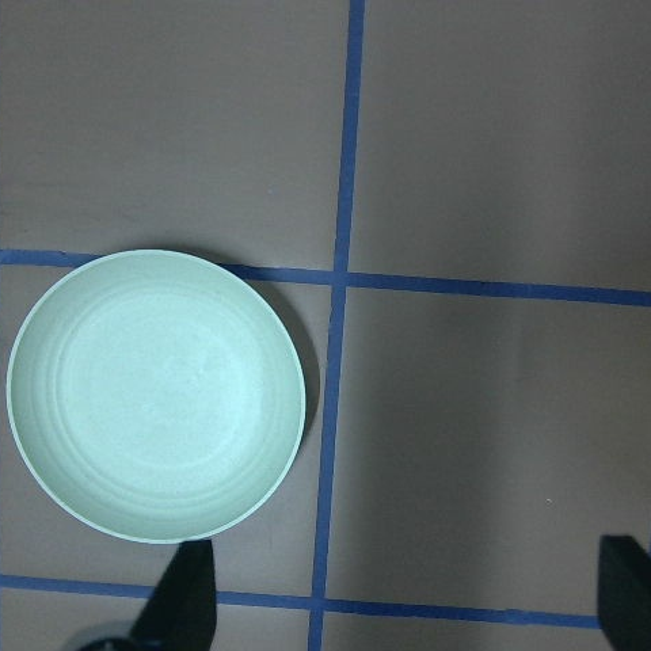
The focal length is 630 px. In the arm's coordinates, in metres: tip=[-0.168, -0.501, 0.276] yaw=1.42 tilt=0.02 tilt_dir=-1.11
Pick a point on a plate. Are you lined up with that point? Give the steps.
Plate: at (155, 385)
Going straight down, the gripper lands at: (378, 361)
Gap right in the picture ~ -0.157 m
Gap up in the picture ~ -0.016 m
Picture right, in the arm's axes = (cos(yaw), sin(yaw)) = (cos(1.42), sin(1.42)) = (0.150, 0.989)
Picture up, in the arm's axes = (-sin(yaw), cos(yaw)) = (-0.989, 0.150)
Move = gap right * picture right + gap up * picture up = -0.157 * (0.150, 0.989) + (-0.016) * (-0.989, 0.150) = (-0.008, -0.158) m
Goal = tip + move = (-0.168, -0.501) + (-0.008, -0.158) = (-0.176, -0.659) m
Length of the move = sqrt((-0.008)**2 + (-0.158)**2) = 0.158 m
Lined up (within 0.02 m)? 0.158 >= 0.02, so no
